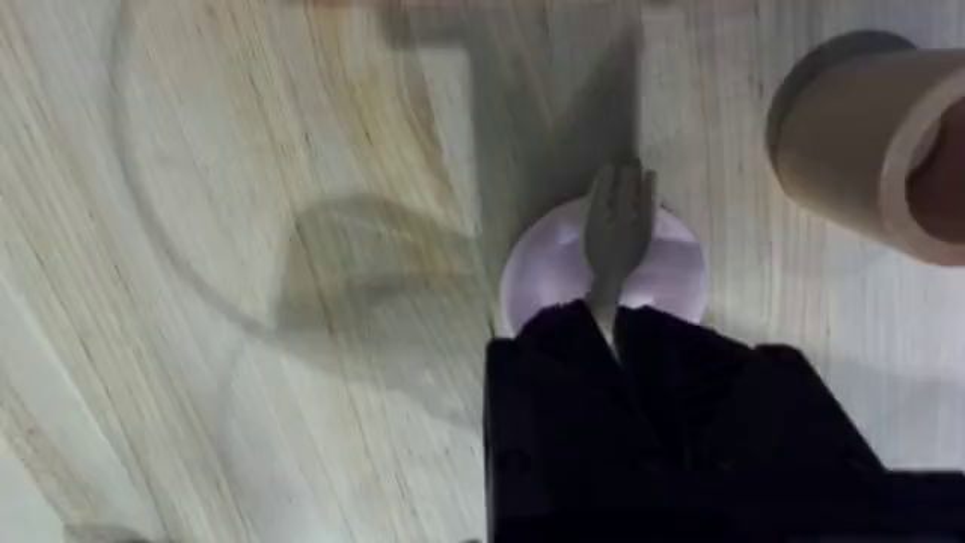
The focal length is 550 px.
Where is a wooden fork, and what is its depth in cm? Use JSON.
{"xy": [617, 227], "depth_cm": 19.6}
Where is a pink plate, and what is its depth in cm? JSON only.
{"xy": [680, 272], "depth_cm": 21.0}
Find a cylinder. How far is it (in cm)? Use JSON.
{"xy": [873, 144], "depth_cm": 15.1}
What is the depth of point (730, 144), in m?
0.20
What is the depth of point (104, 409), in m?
0.25
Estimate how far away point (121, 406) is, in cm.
24.5
